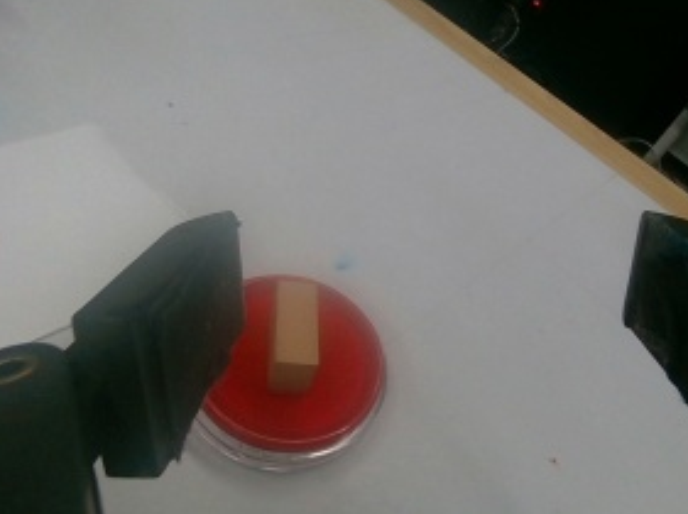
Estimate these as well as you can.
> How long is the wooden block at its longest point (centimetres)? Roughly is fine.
around 4 cm
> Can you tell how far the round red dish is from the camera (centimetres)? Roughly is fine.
around 18 cm
